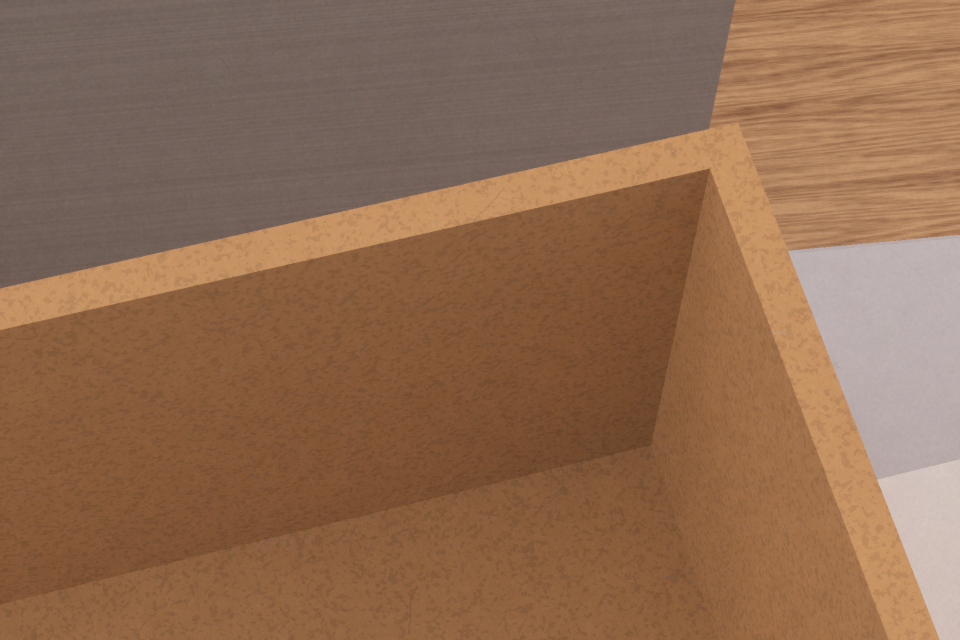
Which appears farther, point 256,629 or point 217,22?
point 217,22

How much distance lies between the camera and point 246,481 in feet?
1.585

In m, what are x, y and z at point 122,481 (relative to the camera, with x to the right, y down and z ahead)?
(-0.071, 0.032, 0.467)

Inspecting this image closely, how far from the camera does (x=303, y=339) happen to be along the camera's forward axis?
17.16 inches

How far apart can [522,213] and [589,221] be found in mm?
16

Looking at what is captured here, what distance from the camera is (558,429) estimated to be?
50.4cm

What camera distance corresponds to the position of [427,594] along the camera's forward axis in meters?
0.507

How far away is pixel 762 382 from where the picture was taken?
0.420m

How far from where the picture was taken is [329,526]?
514mm

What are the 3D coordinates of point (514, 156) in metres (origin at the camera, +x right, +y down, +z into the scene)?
(0.017, -0.079, 1.139)

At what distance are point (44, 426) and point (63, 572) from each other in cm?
6.9

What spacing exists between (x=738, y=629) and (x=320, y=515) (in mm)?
94

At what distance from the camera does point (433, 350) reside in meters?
0.455

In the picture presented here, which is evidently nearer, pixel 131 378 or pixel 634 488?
pixel 131 378

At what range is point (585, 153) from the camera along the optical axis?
114.5 centimetres

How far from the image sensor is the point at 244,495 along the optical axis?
0.489m

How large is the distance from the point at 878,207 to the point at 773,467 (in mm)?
1265

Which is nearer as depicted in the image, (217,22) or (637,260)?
(637,260)

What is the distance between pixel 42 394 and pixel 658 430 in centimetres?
14.7

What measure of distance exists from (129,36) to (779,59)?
2.634 ft

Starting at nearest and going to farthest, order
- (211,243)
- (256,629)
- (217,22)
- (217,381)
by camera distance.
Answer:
1. (211,243)
2. (217,381)
3. (256,629)
4. (217,22)

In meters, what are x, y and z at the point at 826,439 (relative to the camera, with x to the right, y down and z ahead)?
(0.059, 0.020, 0.397)

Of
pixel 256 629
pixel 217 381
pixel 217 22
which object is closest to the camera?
pixel 217 381
